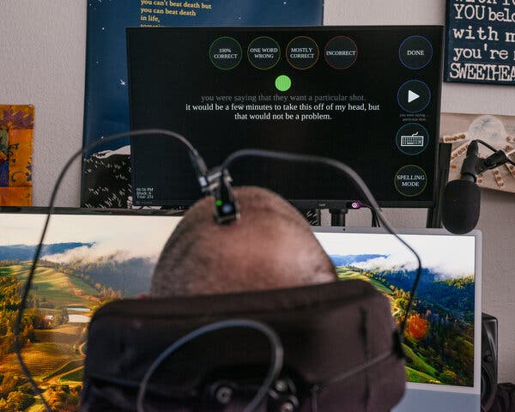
The physical length of the computer monitor at column 289, row 108 comes to roughly 0.6 m.
